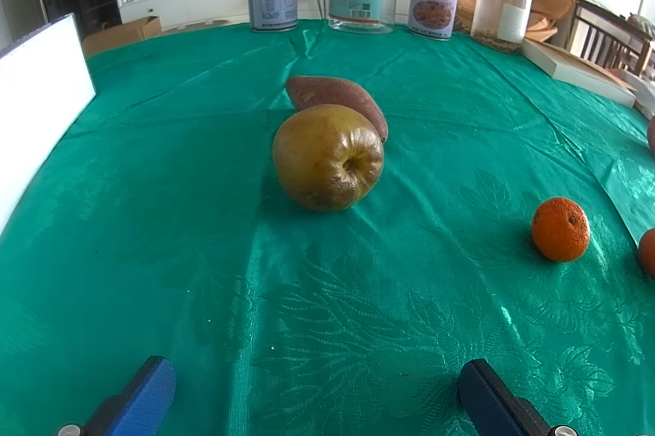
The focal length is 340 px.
(1) Width of the yellow-green fruit seen at <327, 153> greater than 2 cm?
Solution: Yes.
(2) Which one is closer up, the yellow-green fruit seen at <327, 153> or the sweet potato seen at <306, 91>?
Solution: The yellow-green fruit.
